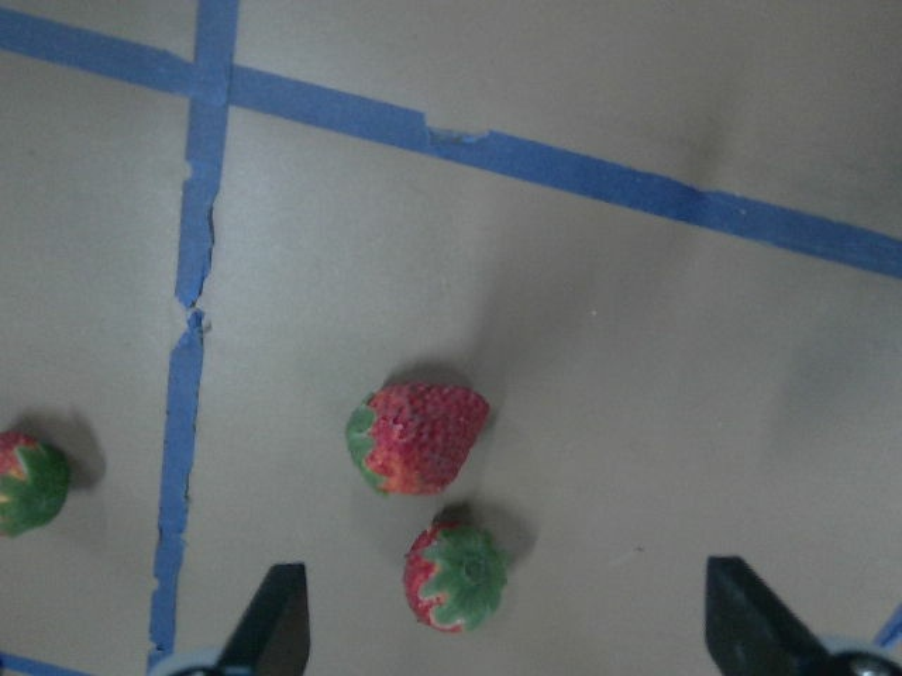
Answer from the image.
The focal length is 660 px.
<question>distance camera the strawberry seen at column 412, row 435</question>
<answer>Approximately 168 millimeters.</answer>
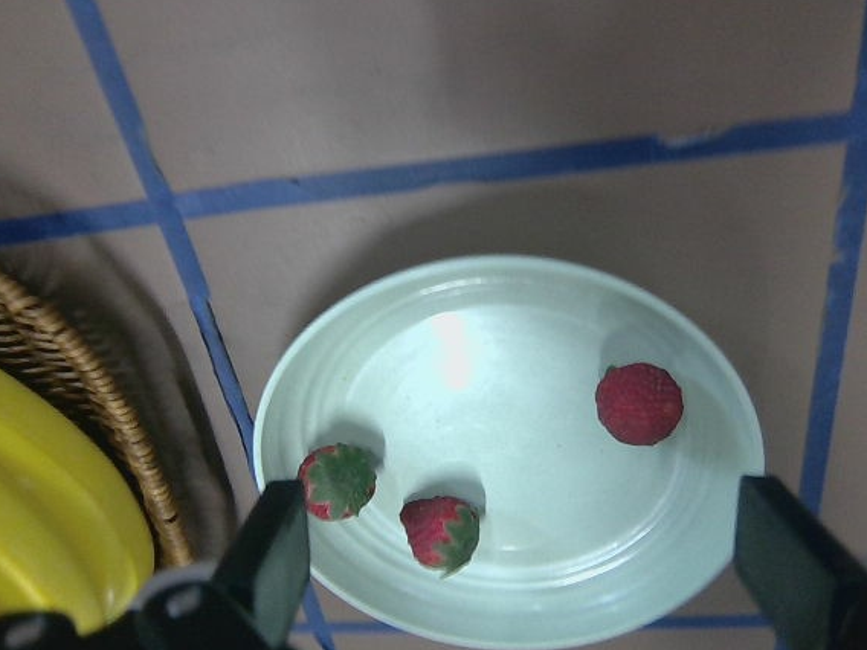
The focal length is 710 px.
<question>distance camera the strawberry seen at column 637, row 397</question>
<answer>Approximately 250 millimeters.</answer>
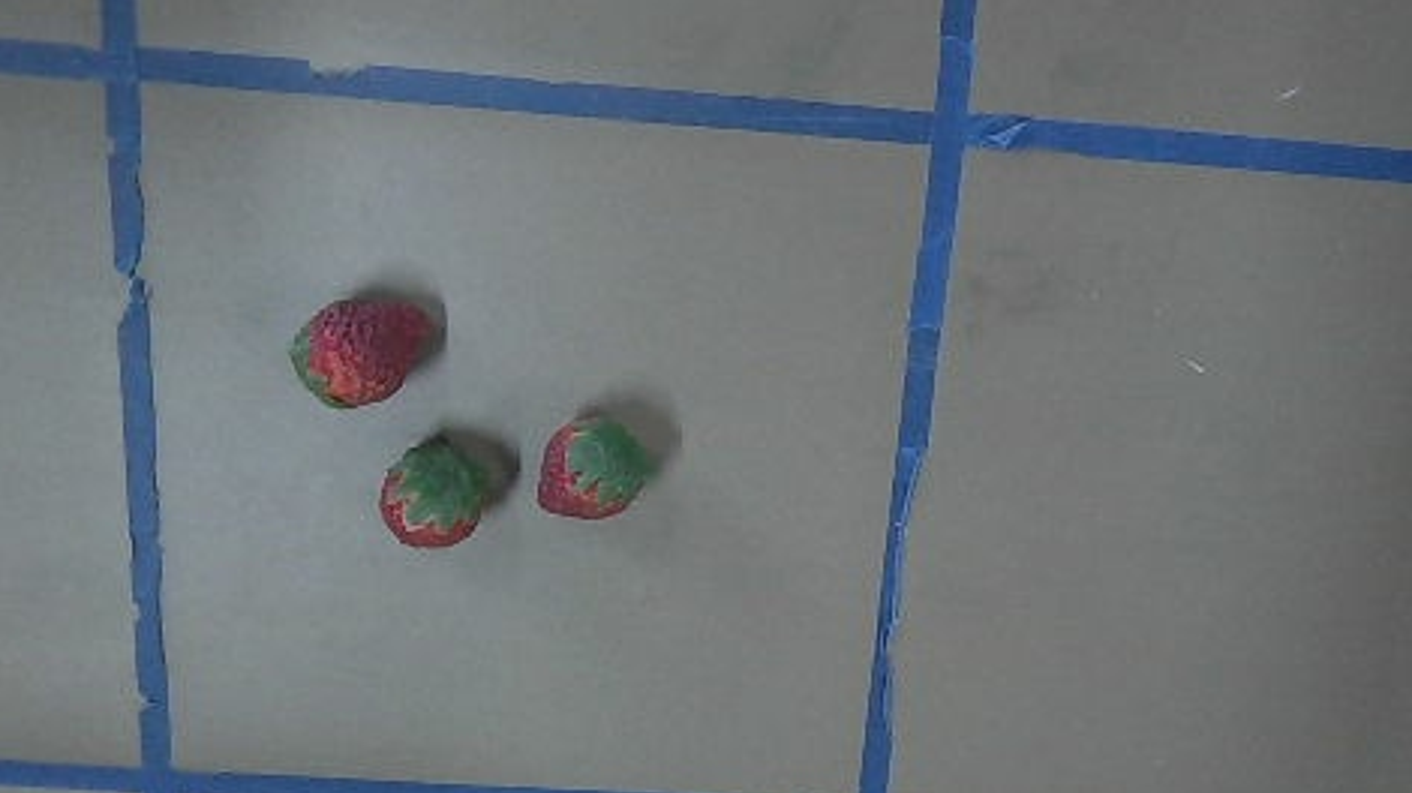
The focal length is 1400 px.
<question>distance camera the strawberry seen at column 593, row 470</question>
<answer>Approximately 415 millimeters.</answer>
